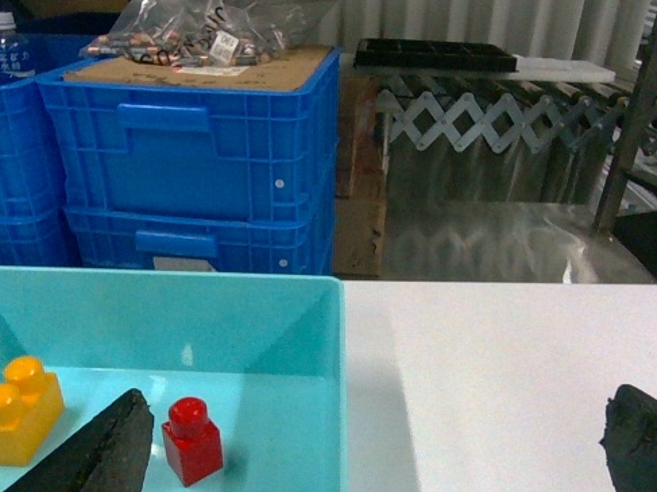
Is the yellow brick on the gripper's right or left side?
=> Left
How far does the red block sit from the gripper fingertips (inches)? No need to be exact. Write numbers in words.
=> Twelve inches
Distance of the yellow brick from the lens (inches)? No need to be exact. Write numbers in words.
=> Fifteen inches
